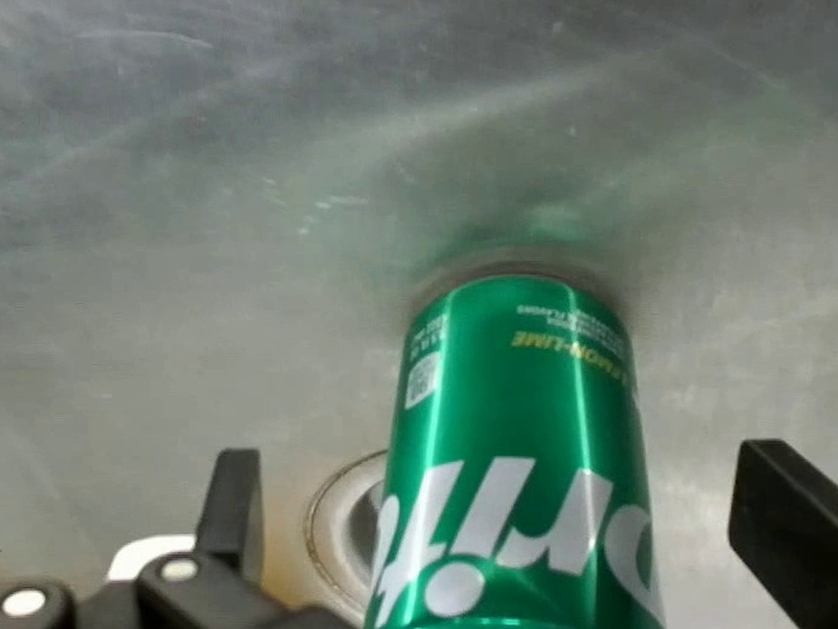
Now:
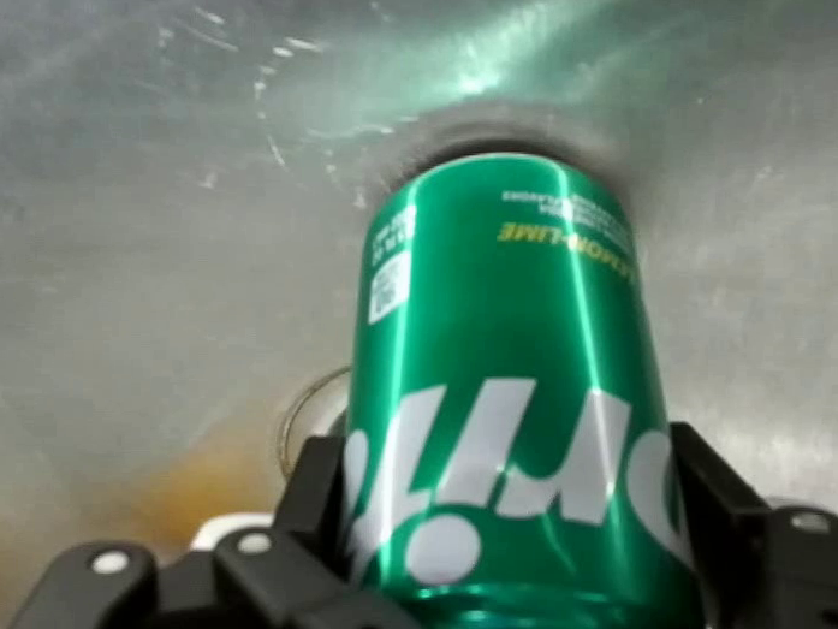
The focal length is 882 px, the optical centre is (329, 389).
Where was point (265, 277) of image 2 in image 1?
[301, 381]
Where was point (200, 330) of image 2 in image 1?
[240, 426]
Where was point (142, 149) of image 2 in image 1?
[199, 279]
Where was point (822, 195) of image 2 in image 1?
[770, 312]
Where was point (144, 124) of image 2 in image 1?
[203, 260]
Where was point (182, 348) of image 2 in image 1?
[223, 442]
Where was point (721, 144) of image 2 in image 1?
[686, 274]
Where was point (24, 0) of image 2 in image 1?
[108, 166]
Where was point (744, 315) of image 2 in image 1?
[713, 407]
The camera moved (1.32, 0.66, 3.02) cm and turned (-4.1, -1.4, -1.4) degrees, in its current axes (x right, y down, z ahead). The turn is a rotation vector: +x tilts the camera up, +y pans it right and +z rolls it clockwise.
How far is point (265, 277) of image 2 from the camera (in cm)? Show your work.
Same point in image 1: (301, 381)
Lens distortion: small
With the camera's turn undone = (301, 381) rotated by (4.1, 1.4, 1.4) degrees = (323, 317)
Shift in x = 323 - 265 = 58 px
Pixels from centre = 323 - 329 = -6 px
Depth = (focal length × move right - pixels from centre × move ahead) / shift = (882 × 1.32 - (-6) × 3.02) / 58 = (1164.24 - (-18.12)) / 58 = 1182.36 / 58 = 20.4 cm
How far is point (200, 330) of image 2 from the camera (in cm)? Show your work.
Same point in image 1: (240, 426)
Lens distortion: small
With the camera's turn undone = (240, 426) rotated by (4.1, 1.4, 1.4) degrees = (262, 361)
Shift in x = 262 - 200 = 62 px
Pixels from centre = 262 - 329 = -67 px
Depth = (focal length × move right - pixels from centre × move ahead) / shift = (882 × 1.32 - (-67) × 3.02) / 62 = (1164.24 - (-202.34)) / 62 = 1366.58 / 62 = 22.0 cm
